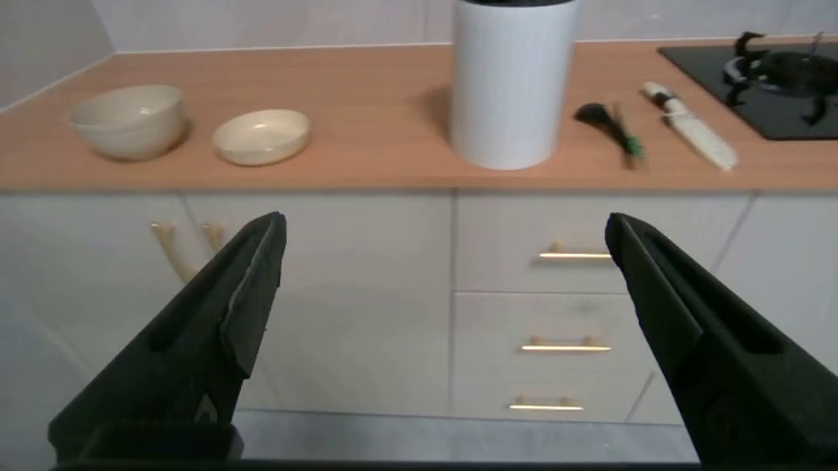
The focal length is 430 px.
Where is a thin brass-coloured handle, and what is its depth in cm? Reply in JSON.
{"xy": [214, 230], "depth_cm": 60.1}
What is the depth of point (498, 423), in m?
0.968
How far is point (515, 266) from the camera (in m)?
0.613
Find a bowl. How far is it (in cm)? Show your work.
Position in the image: (263, 136)
Edges: (212, 138), (308, 138)
Size in pixels = 308 − 212 = 96 px
Real size ≈ 12.7 cm
Distance = focal length × real size / size in pixels = 430 × 12.7 / 96 = 56.9 cm
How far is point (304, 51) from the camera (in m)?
0.933
